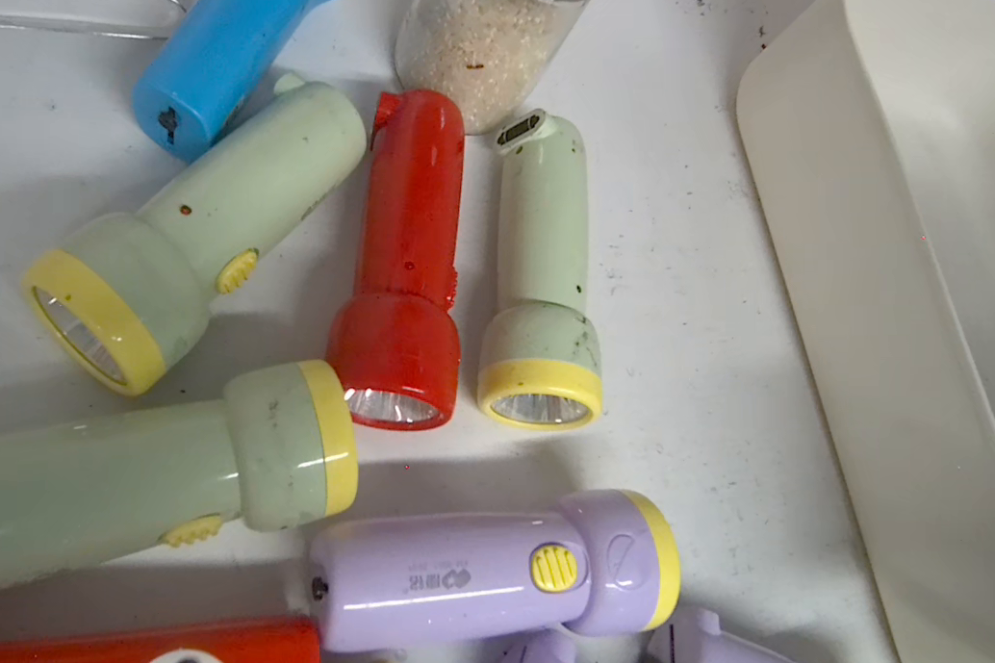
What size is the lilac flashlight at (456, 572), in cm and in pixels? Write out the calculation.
True size ≈ 12.1 cm
Edge pixels: (311, 582), (678, 557)
Apparent size = sqrt((678 - 311)^2 + (582 - 557)^2) = 368 px
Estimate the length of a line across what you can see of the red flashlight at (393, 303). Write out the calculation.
True size ≈ 11.8 cm
Edge pixels: (391, 428), (399, 95)
Apparent size = sqrt((399 - 391)^2 + (428 - 95)^2) = 333 px
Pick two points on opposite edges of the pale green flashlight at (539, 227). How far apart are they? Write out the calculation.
True size ≈ 12.2 cm
Edge pixels: (539, 111), (539, 429)
Apparent size = 429 - 111 = 318 px
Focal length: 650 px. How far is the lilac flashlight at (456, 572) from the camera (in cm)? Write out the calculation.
Distance = focal length * true size / apparent size = 650 * 12.1 / 368 = 21.4 cm
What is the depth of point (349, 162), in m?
0.235
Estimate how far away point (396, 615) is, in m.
0.187
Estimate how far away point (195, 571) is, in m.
0.202
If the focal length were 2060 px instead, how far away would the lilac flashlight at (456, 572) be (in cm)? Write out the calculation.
Distance = focal length * true size / apparent size = 2060 * 12.1 / 368 = 67.7 cm
